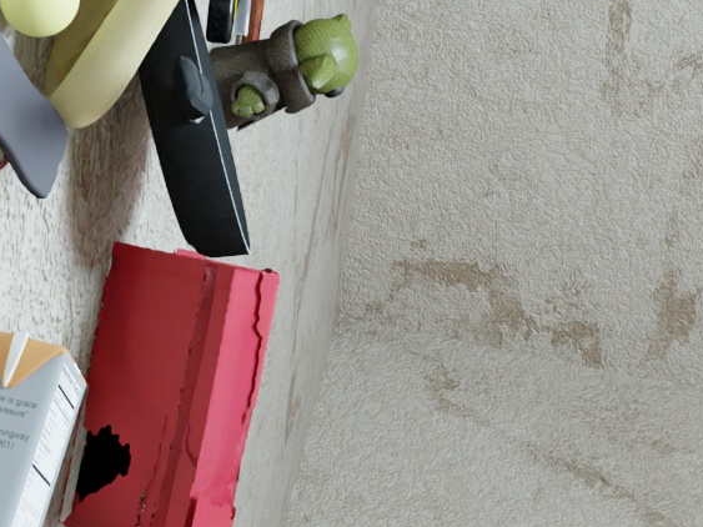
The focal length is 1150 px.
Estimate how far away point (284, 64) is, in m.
1.011
